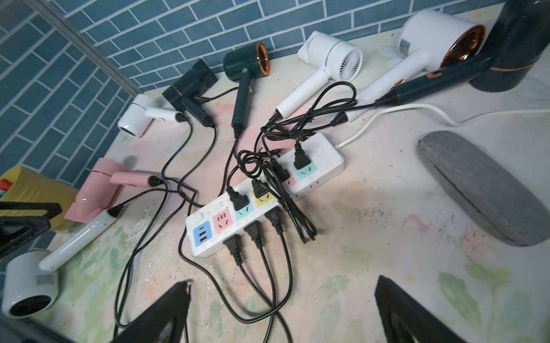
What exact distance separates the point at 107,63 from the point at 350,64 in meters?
0.835

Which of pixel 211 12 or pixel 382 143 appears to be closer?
pixel 382 143

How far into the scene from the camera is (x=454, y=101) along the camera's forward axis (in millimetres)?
319

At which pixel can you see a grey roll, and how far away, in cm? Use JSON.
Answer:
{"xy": [481, 183], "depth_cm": 23.1}

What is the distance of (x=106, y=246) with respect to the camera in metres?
0.445

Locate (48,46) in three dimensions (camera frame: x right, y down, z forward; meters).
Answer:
(-0.672, -0.358, 0.569)

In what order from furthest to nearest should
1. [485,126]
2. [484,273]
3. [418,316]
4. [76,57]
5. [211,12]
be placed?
1. [76,57]
2. [211,12]
3. [485,126]
4. [484,273]
5. [418,316]

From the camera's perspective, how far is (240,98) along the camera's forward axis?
467mm

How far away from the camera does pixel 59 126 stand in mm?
592

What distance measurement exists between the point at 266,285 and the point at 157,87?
81.0 centimetres

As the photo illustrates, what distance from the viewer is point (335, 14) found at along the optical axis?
0.471m

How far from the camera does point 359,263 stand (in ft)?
0.874

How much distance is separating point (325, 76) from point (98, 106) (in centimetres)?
77.8

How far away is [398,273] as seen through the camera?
0.814 ft

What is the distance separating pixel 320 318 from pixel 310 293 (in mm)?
28

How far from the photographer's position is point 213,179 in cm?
42.6

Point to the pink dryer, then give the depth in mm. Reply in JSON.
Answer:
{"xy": [98, 190], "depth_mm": 487}

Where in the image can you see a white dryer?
(29,285)

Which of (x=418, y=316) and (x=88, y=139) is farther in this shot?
(x=88, y=139)

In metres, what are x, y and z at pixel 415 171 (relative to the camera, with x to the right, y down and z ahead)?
(0.211, -0.008, 0.295)
